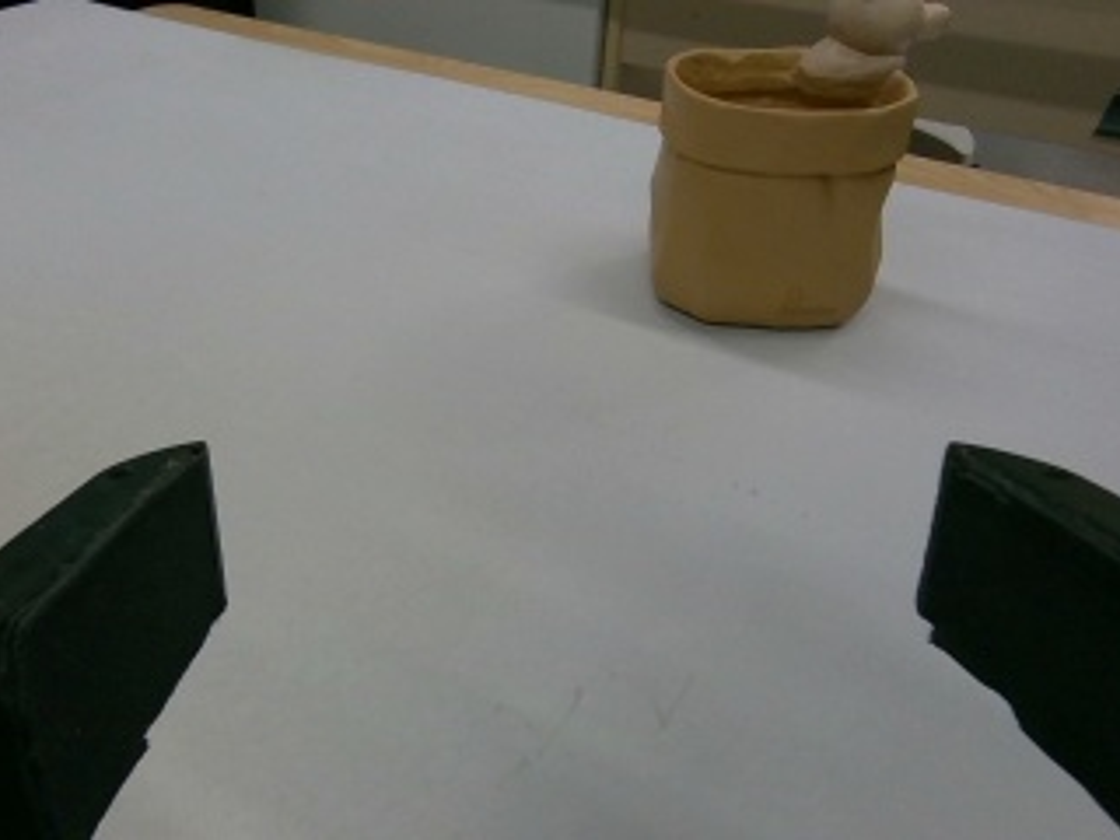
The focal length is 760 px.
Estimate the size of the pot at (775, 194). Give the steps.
True size ≈ 9.4 cm
Edges: (761, 325), (796, 50)
Size in the image = √((796 − 761)² + (325 − 50)²) = 277 px
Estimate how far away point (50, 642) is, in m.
0.062
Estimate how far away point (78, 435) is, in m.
0.221
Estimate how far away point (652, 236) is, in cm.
27.2
